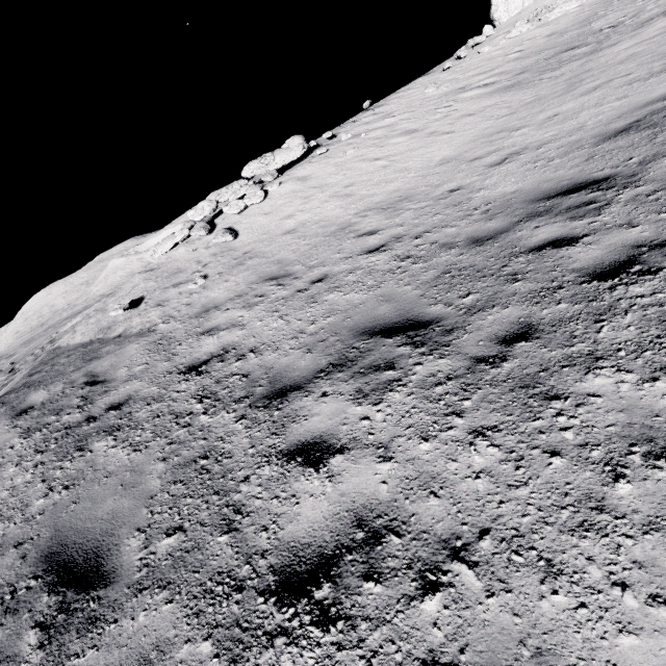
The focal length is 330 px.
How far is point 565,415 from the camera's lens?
2.46m

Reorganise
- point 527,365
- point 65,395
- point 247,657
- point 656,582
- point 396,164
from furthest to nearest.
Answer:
1. point 396,164
2. point 65,395
3. point 527,365
4. point 247,657
5. point 656,582

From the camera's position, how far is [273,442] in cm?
354

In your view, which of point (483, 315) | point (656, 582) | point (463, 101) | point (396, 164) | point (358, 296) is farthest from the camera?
point (463, 101)

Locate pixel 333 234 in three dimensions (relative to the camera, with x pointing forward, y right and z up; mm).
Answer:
(8625, 13, 2547)

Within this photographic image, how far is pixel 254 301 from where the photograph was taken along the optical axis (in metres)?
6.98

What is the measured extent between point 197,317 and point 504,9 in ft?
104

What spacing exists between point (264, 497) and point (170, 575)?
0.91m

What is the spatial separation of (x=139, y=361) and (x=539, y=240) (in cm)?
717

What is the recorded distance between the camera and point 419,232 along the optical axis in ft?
22.2

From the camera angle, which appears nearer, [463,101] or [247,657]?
[247,657]

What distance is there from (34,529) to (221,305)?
15.5ft

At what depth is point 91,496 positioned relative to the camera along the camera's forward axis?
12.8 feet

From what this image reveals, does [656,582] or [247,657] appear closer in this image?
[656,582]

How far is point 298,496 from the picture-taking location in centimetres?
288

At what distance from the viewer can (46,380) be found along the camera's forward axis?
290 inches

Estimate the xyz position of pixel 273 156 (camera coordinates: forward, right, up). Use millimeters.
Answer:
(15086, -2711, 7991)

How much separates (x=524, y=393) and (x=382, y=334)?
1926mm

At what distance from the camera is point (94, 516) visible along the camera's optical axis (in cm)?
359

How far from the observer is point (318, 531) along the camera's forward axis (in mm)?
2551

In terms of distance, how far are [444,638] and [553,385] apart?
1.92 m

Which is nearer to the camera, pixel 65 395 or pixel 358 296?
pixel 358 296

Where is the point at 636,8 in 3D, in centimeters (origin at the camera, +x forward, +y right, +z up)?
(1335, 1216, 1300)
